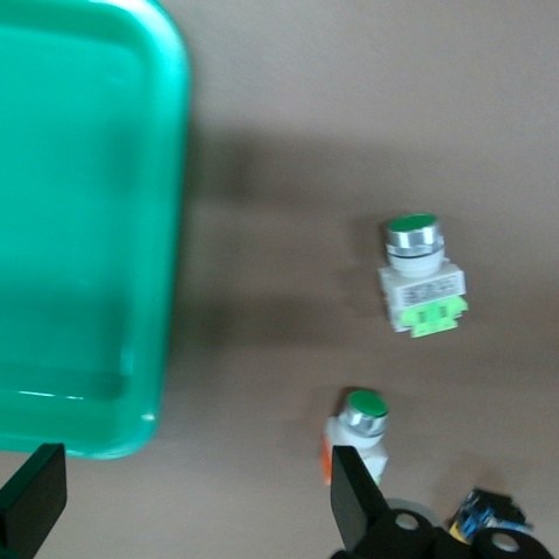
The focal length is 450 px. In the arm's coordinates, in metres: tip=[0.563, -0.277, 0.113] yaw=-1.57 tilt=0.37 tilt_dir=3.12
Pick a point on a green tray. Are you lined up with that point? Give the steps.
Green tray: pixel (19, 125)
Where the gripper would land: (211, 298)
Offset right in the image: about -0.097 m
Offset up in the image: about 0.102 m
Image right, in the arm's axes = (cos(yaw), sin(yaw)) = (cos(-1.57), sin(-1.57)) = (0.001, -1.000)
Image up, in the arm's axes = (-sin(yaw), cos(yaw)) = (1.000, 0.001)
Move = offset right * image right + offset up * image up = -0.097 * (0.001, -1.000) + 0.102 * (1.000, 0.001) = (0.102, 0.097) m
Target = tip + move = (0.563, -0.277) + (0.102, 0.097) = (0.665, -0.180) m
Length of the move = sqrt(0.102^2 + 0.097^2) = 0.141 m
Lined up (within 0.02 m)? 0.141 >= 0.02, so no
